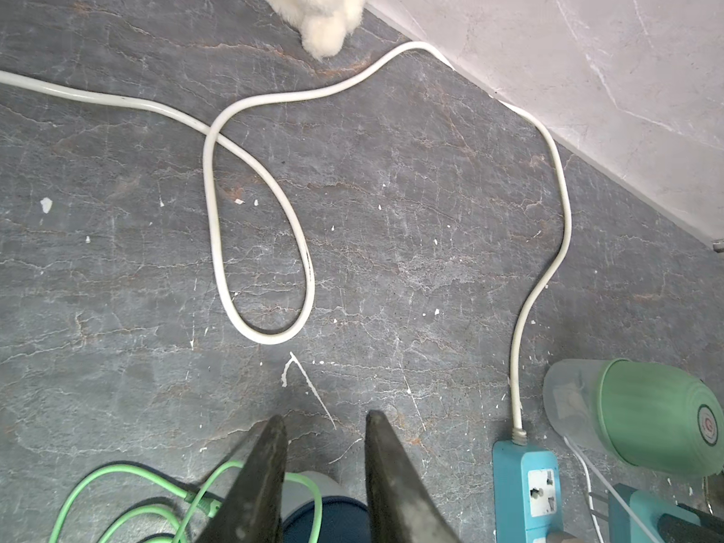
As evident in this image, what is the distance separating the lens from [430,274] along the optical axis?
0.334 meters

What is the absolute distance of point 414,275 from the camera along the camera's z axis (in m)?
0.325

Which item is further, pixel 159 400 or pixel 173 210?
pixel 173 210

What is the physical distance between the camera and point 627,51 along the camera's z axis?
39.6 centimetres

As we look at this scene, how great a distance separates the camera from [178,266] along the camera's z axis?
0.225 metres

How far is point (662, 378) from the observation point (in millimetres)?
302

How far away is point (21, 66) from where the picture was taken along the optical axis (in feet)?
0.646

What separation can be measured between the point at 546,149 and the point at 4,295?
588mm

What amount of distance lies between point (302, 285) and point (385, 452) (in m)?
0.200

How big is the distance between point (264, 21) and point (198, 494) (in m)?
0.385

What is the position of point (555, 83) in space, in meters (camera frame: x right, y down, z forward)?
(0.259, -0.238, 0.446)

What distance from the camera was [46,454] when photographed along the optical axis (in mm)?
176

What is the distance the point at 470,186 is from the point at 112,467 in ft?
1.329

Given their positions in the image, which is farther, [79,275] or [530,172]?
[530,172]

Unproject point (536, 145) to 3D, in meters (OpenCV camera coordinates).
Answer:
(0.236, -0.164, 0.455)

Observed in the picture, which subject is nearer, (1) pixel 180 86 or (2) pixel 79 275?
(2) pixel 79 275

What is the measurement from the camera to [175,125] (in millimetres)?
240

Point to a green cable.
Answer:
[202, 500]
